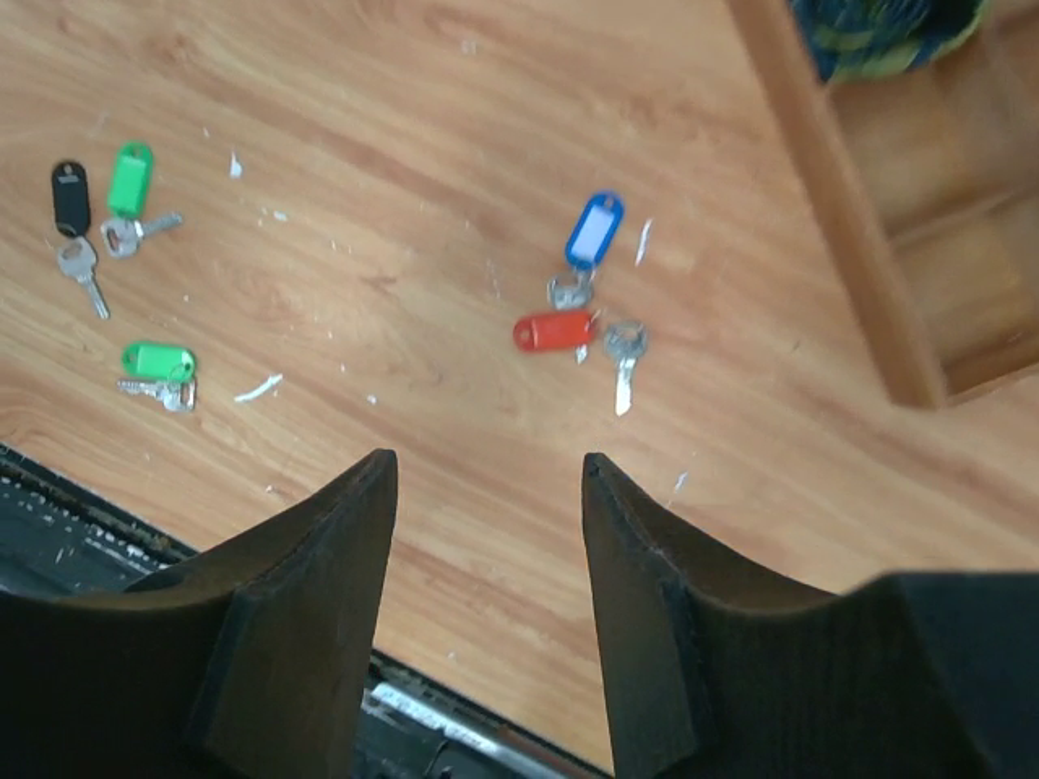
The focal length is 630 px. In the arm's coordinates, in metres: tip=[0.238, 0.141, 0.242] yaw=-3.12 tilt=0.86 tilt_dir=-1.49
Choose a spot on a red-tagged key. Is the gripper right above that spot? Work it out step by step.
Red-tagged key: at (557, 328)
Spot straight below the gripper: (527, 417)
Error right in the image ≈ 0.017 m
Error up in the image ≈ 0.053 m
Image right, in the arm's axes = (cos(yaw), sin(yaw)) = (cos(-3.12), sin(-3.12)) = (-1.000, -0.022)
Image up, in the arm's axes = (-sin(yaw), cos(yaw)) = (0.022, -1.000)
Move = error right * image right + error up * image up = 0.017 * (-1.000, -0.022) + 0.053 * (0.022, -1.000) = (-0.016, -0.053) m
Target = tip + move = (0.238, 0.141) + (-0.016, -0.053) = (0.222, 0.088) m
Distance to move = sqrt((-0.016)^2 + (-0.053)^2) = 0.055 m
Lined up (within 0.02 m)? 0.055 >= 0.02, so no
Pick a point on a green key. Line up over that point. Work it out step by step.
Green key: at (132, 177)
Spot straight below the gripper: (527, 417)
Error right in the image ≈ -0.246 m
Error up in the image ≈ 0.146 m
Image right, in the arm's axes = (cos(yaw), sin(yaw)) = (cos(-3.12), sin(-3.12)) = (-1.000, -0.022)
Image up, in the arm's axes = (-sin(yaw), cos(yaw)) = (0.022, -1.000)
Move = error right * image right + error up * image up = -0.246 * (-1.000, -0.022) + 0.146 * (0.022, -1.000) = (0.249, -0.141) m
Target = tip + move = (0.238, 0.141) + (0.249, -0.141) = (0.487, 0.000) m
Distance to move = sqrt(0.249^2 + (-0.141)^2) = 0.286 m
Lined up already (within 0.02 m)? 0.286 >= 0.02, so no
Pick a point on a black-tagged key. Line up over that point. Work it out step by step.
Black-tagged key: at (70, 190)
Spot straight below the gripper: (527, 417)
Error right in the image ≈ -0.287 m
Error up in the image ≈ 0.139 m
Image right, in the arm's axes = (cos(yaw), sin(yaw)) = (cos(-3.12), sin(-3.12)) = (-1.000, -0.022)
Image up, in the arm's axes = (-sin(yaw), cos(yaw)) = (0.022, -1.000)
Move = error right * image right + error up * image up = -0.287 * (-1.000, -0.022) + 0.139 * (0.022, -1.000) = (0.290, -0.133) m
Target = tip + move = (0.238, 0.141) + (0.290, -0.133) = (0.528, 0.008) m
Distance to move = sqrt(0.290^2 + (-0.133)^2) = 0.319 m
Lined up already (within 0.02 m)? 0.319 >= 0.02, so no
